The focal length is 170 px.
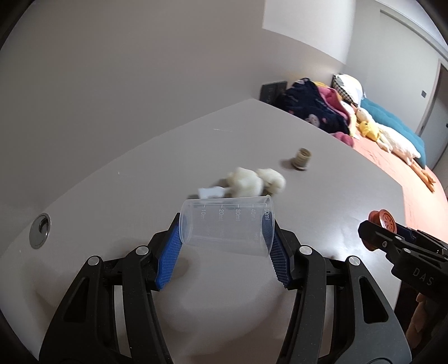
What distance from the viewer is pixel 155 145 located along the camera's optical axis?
28.6 centimetres

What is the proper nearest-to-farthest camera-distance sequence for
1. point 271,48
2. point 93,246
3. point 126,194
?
1. point 93,246
2. point 126,194
3. point 271,48

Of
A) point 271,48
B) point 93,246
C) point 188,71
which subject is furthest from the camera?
point 271,48

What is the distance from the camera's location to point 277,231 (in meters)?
0.090

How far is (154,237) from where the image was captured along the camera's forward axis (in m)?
0.087

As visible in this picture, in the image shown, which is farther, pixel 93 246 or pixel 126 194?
pixel 126 194

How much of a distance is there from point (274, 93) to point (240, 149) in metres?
0.376

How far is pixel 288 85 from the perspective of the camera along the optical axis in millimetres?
586

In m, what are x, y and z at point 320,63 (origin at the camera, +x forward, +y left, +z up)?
(0.779, -0.601, 0.715)

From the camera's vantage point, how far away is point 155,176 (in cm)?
23.5

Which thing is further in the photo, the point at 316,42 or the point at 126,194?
the point at 316,42

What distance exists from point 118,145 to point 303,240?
30.9 centimetres

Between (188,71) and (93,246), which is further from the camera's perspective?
(188,71)

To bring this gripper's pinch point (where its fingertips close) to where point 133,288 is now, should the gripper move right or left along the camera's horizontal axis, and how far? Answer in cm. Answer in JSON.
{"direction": "left", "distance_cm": 3.4}

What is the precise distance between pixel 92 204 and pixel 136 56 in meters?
0.222

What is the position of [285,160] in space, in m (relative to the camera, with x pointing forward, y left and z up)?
(0.280, -0.103, 0.029)

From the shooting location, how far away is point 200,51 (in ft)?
0.842

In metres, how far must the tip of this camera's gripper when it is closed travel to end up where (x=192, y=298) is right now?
0.085

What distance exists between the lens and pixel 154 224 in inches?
7.21

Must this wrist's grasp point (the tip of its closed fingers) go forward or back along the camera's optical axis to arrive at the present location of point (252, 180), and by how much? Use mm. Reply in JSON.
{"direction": "forward", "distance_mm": 75}

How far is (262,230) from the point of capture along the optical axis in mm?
95

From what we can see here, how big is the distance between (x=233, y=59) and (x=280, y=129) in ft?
0.633

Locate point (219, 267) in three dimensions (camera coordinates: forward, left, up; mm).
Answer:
(157, 5, -90)

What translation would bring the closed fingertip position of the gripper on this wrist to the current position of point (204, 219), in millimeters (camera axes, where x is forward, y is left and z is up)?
(-25, 13, 9)

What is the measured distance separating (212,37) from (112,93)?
0.690 ft

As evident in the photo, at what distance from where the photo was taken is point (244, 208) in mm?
104

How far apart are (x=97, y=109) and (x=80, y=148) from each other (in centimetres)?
6.4
